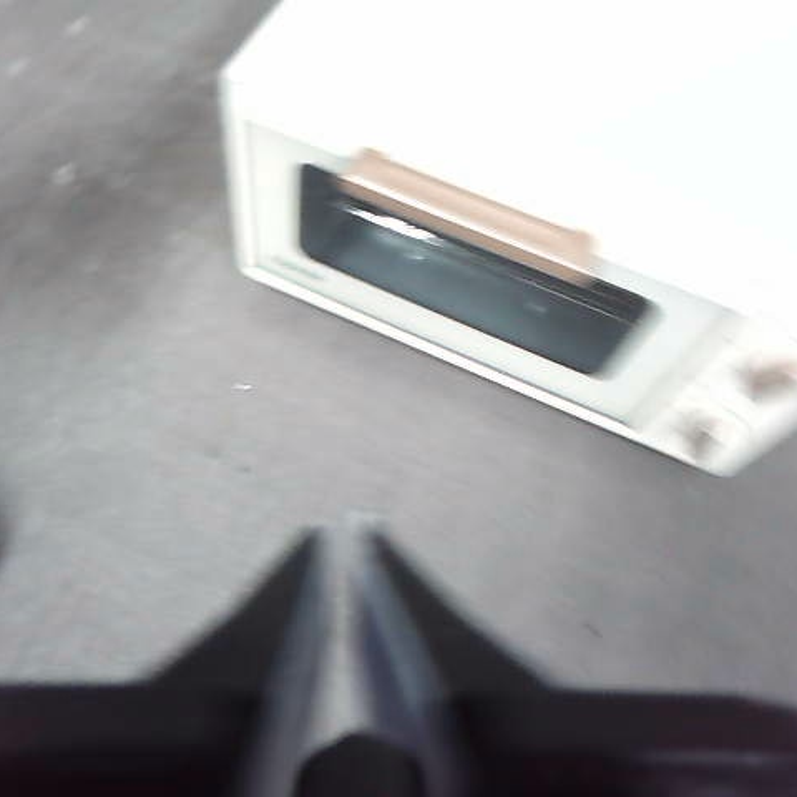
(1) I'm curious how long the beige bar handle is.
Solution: 5.1 in
